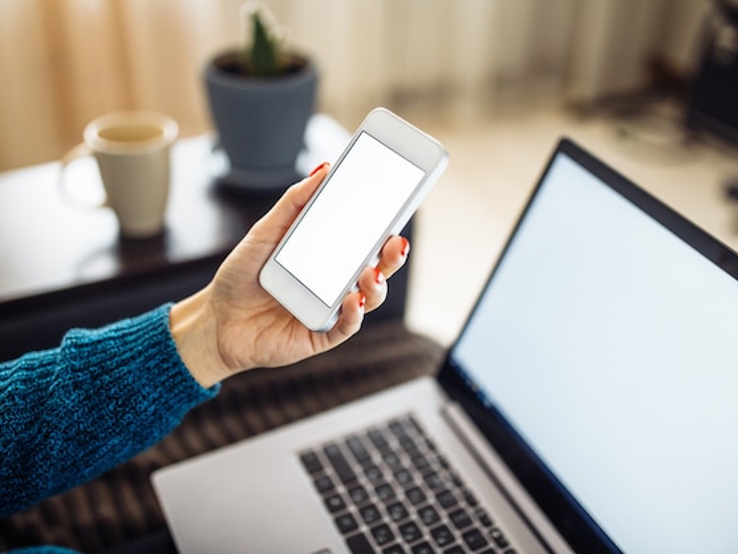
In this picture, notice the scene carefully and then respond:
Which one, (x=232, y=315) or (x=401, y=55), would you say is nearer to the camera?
(x=232, y=315)

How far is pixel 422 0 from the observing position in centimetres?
196

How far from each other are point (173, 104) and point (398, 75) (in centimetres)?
60

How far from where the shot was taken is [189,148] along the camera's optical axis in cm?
96

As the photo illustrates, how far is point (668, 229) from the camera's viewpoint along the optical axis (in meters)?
0.52

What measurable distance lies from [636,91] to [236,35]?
3.99 feet

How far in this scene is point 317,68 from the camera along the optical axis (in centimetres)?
87

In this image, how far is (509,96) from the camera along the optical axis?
7.27 feet

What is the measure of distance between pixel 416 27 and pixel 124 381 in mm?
1625

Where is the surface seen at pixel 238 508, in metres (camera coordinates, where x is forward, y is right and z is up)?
(0.61, -0.10, -0.18)

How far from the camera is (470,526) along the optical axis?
0.58 metres

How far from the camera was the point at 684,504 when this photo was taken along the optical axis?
0.49 meters

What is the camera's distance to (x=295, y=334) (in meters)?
0.58

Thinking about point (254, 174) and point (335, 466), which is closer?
point (335, 466)

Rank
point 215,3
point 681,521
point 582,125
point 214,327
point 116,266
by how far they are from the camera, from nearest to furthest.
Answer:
point 681,521 → point 214,327 → point 116,266 → point 215,3 → point 582,125

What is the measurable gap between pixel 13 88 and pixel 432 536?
1.46m

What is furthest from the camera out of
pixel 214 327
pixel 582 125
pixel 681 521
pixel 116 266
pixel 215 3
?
pixel 582 125

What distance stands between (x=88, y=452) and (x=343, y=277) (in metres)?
0.23

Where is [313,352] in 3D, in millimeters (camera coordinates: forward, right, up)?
(579, -40, -55)

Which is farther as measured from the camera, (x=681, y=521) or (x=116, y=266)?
(x=116, y=266)

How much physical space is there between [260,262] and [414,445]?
0.20 meters

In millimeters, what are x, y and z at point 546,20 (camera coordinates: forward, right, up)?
(2167, 483, 699)

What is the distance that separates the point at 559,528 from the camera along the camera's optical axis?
581mm
